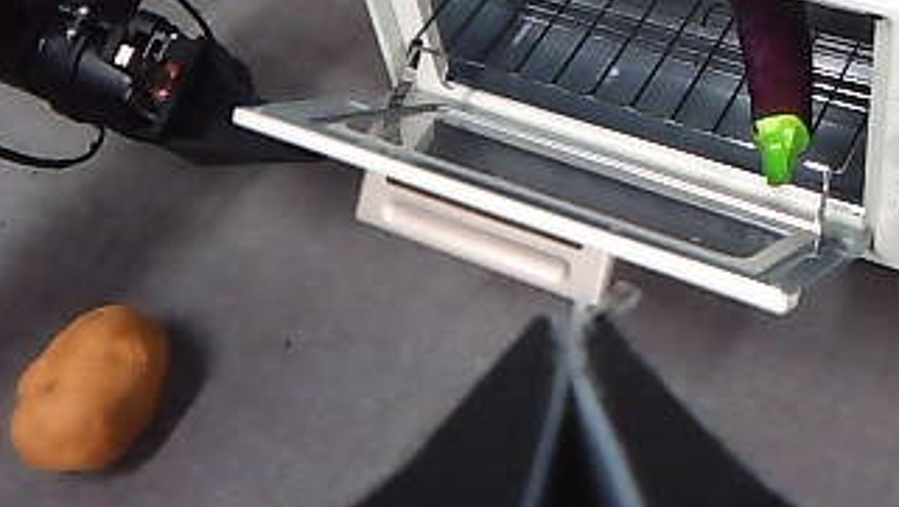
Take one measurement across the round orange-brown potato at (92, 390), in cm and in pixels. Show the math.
Physical size ≈ 6.6 cm
Edges: (46, 349), (143, 437)
Size in pixels = √((143 - 46)² + (437 - 349)²) = 131 px
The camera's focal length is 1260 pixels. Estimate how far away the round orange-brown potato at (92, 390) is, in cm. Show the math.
Distance from the camera = focal length · physical size / size in pixels = 1260 · 6.6 / 131 = 63.5 cm
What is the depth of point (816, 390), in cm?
63.6
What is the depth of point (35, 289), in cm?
73.2
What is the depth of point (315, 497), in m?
0.626
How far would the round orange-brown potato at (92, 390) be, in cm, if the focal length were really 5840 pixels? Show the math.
Distance from the camera = focal length · physical size / size in pixels = 5840 · 6.6 / 131 = 294.2 cm
